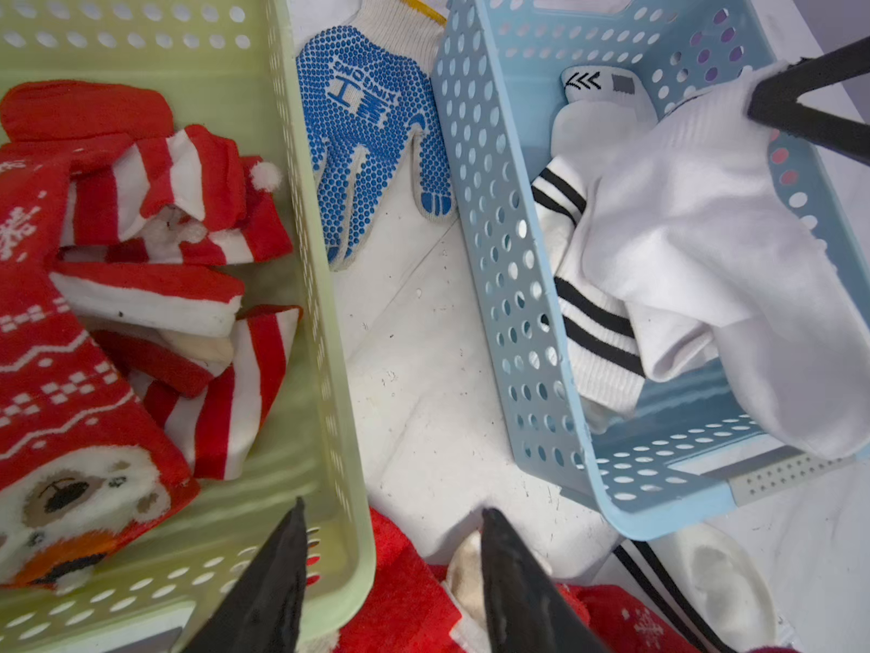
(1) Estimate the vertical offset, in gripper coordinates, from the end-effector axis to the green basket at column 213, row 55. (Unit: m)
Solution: Up 0.123 m
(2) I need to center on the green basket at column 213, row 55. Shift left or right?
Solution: Left
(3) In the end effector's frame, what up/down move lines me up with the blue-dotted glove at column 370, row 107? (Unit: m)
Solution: Up 0.097 m
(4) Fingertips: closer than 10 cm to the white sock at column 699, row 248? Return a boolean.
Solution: False
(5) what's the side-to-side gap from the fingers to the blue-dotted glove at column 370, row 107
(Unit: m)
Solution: Left 0.020 m
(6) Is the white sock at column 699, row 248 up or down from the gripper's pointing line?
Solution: Up
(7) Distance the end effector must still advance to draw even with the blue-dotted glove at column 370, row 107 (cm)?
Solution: Roughly 23.0 cm
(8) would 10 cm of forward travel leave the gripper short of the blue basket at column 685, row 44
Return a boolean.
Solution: True
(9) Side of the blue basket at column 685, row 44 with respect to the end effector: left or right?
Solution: Right
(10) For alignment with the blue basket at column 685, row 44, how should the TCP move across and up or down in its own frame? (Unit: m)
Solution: Right 0.219 m, then up 0.139 m
